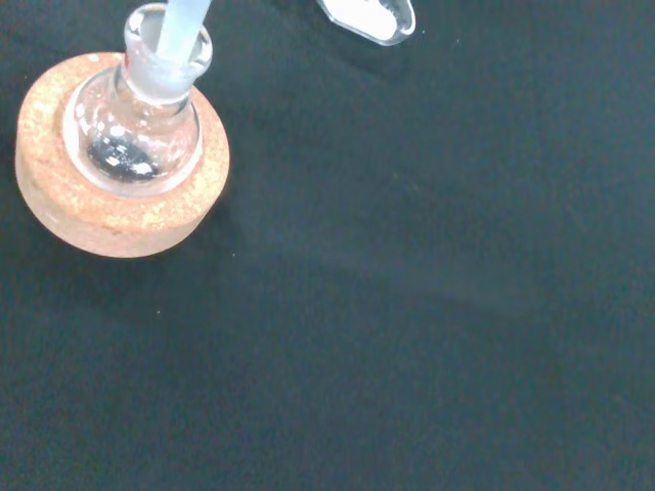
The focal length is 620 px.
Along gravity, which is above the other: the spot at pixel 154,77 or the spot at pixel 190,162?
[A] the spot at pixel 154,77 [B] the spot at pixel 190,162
[A]

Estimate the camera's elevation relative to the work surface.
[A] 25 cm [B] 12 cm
[A]

